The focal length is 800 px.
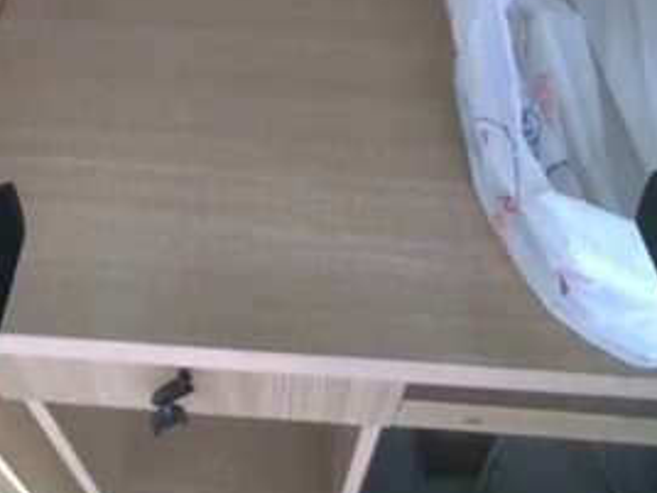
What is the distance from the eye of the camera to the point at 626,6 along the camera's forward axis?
0.601m

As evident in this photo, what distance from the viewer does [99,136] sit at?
21.85 inches

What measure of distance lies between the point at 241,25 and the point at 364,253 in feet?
0.728

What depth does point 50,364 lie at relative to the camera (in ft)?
1.727

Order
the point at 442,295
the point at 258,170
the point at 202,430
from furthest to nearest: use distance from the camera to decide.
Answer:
1. the point at 202,430
2. the point at 258,170
3. the point at 442,295

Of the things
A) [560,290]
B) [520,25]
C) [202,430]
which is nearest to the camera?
[560,290]

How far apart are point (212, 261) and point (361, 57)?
0.210 meters

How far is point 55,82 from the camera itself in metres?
0.580

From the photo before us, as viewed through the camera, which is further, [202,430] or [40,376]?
[202,430]

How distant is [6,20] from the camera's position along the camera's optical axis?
24.00 inches

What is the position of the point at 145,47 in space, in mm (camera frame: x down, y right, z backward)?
(-148, -138, -607)

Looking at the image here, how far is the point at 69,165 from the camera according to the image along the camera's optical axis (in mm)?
539

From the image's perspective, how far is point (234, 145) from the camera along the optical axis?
1.842 feet

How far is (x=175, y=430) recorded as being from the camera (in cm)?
105.3

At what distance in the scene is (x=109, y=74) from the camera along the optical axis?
587 millimetres

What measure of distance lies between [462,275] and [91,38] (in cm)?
32.6

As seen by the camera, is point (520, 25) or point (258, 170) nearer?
point (258, 170)

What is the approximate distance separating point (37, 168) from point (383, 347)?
0.256m

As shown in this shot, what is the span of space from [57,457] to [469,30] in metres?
0.606

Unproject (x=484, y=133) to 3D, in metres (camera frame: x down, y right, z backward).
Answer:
(-0.066, 0.090, -0.497)

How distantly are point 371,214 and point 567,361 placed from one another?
0.148m

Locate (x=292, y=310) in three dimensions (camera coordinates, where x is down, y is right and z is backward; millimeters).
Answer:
(39, -23, -494)

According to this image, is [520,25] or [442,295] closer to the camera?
[442,295]
